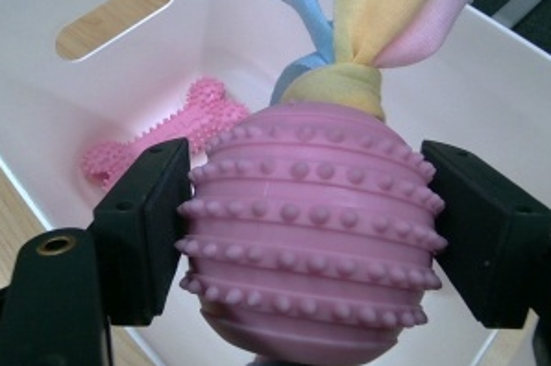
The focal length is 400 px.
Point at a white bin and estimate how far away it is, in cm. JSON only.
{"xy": [0, 12], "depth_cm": 18.3}
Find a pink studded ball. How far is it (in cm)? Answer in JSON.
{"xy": [309, 239], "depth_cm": 6.0}
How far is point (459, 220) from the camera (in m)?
0.077
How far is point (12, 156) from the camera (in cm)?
16.0
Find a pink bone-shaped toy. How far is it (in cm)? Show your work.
Pixel: (158, 132)
Endpoints: (92, 184), (229, 97)
Apparent size = sqrt((229 - 92)^2 + (184 - 97)^2) = 162 px
True size ≈ 11.4 cm
Distance = focal length * true size / apparent size = 400 * 11.4 / 162 = 28.1 cm
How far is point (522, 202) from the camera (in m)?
0.067
